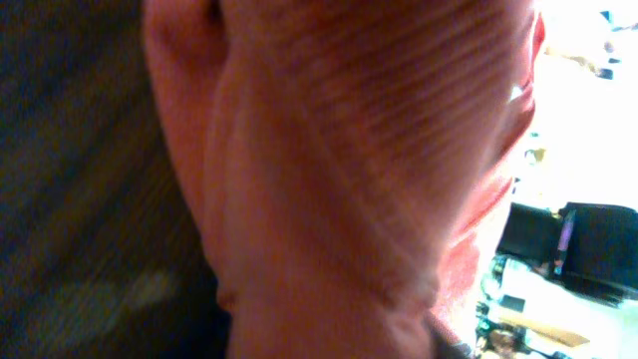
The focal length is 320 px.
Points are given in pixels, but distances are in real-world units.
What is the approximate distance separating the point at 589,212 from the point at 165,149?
37.8 centimetres

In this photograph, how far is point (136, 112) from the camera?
61 millimetres

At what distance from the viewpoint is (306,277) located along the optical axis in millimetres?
73

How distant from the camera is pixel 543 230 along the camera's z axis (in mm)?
324

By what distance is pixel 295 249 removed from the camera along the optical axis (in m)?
0.072

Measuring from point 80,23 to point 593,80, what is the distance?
2813 millimetres

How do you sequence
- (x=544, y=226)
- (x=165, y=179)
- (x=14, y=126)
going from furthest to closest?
(x=544, y=226), (x=165, y=179), (x=14, y=126)

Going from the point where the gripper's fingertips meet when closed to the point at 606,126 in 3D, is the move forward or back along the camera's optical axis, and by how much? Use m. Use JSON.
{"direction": "forward", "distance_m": 1.887}

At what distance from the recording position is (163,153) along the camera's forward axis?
6.7 cm

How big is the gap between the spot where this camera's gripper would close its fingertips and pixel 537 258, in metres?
0.325

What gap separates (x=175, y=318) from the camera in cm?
7.7

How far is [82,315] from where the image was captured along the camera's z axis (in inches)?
2.43

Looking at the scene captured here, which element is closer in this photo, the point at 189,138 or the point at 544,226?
the point at 189,138

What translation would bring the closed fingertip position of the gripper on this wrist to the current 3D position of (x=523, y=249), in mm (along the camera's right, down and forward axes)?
(214, 39, 240)

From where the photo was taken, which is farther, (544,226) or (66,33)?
(544,226)

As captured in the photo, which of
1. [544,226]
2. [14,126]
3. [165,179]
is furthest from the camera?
[544,226]

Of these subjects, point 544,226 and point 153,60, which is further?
point 544,226

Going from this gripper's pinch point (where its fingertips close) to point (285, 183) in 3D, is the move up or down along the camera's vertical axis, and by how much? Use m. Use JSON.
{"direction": "up", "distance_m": 0.033}

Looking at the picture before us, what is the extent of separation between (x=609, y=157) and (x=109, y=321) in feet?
8.336

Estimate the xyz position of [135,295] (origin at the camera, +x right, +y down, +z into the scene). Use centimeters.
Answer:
(-4.0, 2.5, 6.9)

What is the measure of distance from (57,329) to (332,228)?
0.055 metres

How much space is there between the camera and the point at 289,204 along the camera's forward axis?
0.071 m

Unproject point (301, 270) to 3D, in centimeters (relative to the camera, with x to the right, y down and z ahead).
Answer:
(-0.4, 2.0, 7.3)

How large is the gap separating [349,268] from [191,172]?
0.042m

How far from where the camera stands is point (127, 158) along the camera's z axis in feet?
0.202

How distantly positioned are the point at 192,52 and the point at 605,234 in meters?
0.369

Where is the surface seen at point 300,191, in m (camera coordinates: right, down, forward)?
(-0.004, 0.003, 0.071)
